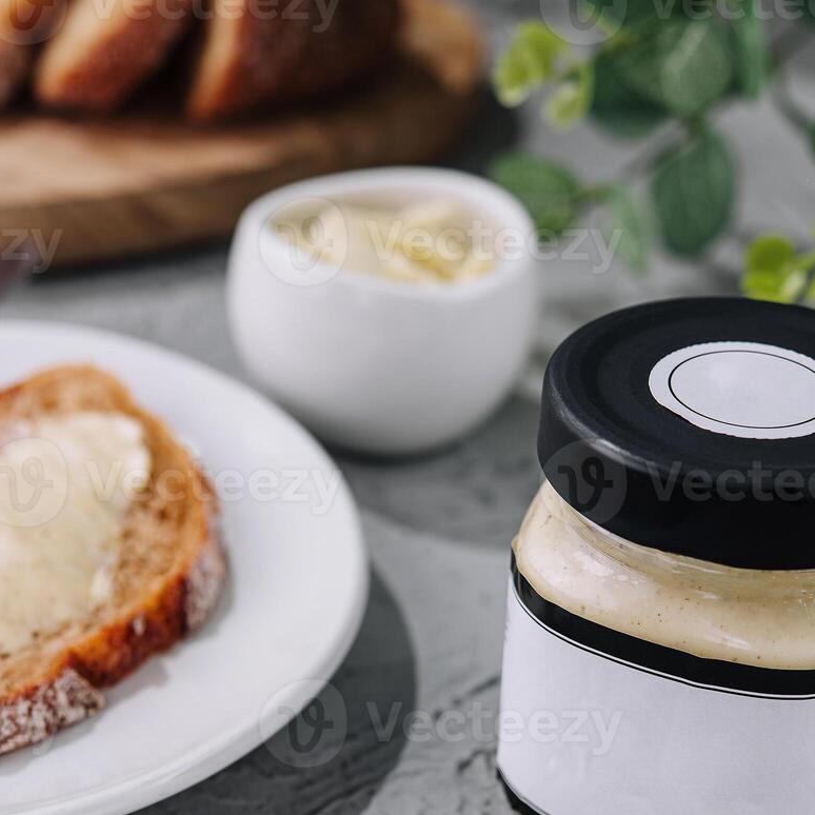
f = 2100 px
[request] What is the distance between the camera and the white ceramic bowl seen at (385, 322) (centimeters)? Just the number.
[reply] 45.8
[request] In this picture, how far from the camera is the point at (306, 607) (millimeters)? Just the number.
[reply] 400
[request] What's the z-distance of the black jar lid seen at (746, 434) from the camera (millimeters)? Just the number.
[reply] 324
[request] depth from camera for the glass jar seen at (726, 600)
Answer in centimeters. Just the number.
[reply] 32.7
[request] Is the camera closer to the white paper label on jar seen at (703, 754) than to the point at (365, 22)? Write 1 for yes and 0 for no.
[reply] 1
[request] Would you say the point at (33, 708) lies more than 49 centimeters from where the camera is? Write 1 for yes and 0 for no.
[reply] 0
